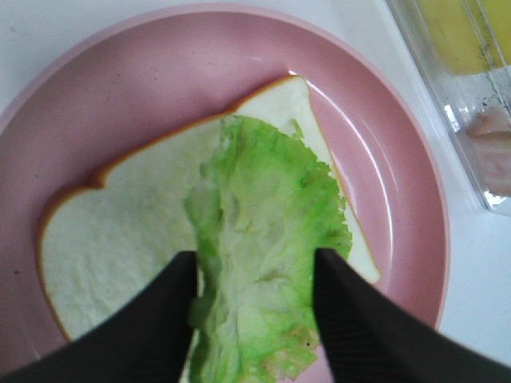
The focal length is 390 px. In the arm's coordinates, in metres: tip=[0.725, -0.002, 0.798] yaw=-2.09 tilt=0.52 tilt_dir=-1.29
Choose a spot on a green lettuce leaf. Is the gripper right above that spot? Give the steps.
Green lettuce leaf: at (263, 240)
Going straight down, the gripper lands at: (216, 253)
Gap right in the picture: about 0.021 m
Gap up in the picture: about 0.003 m
Picture right, in the arm's axes = (cos(yaw), sin(yaw)) = (cos(-2.09), sin(-2.09)) = (-0.496, -0.868)
Picture up, in the arm's axes = (-sin(yaw), cos(yaw)) = (0.868, -0.496)
Move = gap right * picture right + gap up * picture up = 0.021 * (-0.496, -0.868) + 0.003 * (0.868, -0.496) = (-0.008, -0.020) m
New position = tip + move = (0.725, -0.002) + (-0.008, -0.020) = (0.717, -0.022) m
Distance to move = sqrt((-0.008)^2 + (-0.020)^2) = 0.022 m
Lined up (within 0.02 m)? 0.022 >= 0.02, so no
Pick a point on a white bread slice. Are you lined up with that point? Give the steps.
White bread slice: at (120, 231)
Going straight down, the gripper lands at: (216, 253)
Gap right in the picture: about -0.035 m
Gap up in the picture: about 0.010 m
Picture right, in the arm's axes = (cos(yaw), sin(yaw)) = (cos(-2.09), sin(-2.09)) = (-0.496, -0.868)
Picture up, in the arm's axes = (-sin(yaw), cos(yaw)) = (0.868, -0.496)
Move = gap right * picture right + gap up * picture up = -0.035 * (-0.496, -0.868) + 0.010 * (0.868, -0.496) = (0.026, 0.025) m
New position = tip + move = (0.725, -0.002) + (0.026, 0.025) = (0.751, 0.023) m
Distance to move = sqrt(0.026^2 + 0.025^2) = 0.036 m
Lined up (within 0.02 m)? 0.036 >= 0.02, so no
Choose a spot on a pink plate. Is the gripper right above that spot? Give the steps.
Pink plate: at (160, 80)
Going straight down, the gripper lands at: (216, 253)
Gap right in the picture: about -0.019 m
Gap up in the picture: about 0.071 m
Picture right, in the arm's axes = (cos(yaw), sin(yaw)) = (cos(-2.09), sin(-2.09)) = (-0.496, -0.868)
Picture up, in the arm's axes = (-sin(yaw), cos(yaw)) = (0.868, -0.496)
Move = gap right * picture right + gap up * picture up = -0.019 * (-0.496, -0.868) + 0.071 * (0.868, -0.496) = (0.071, -0.019) m
New position = tip + move = (0.725, -0.002) + (0.071, -0.019) = (0.796, -0.021) m
Distance to move = sqrt(0.071^2 + (-0.019)^2) = 0.073 m
Lined up (within 0.02 m)? 0.073 >= 0.02, so no
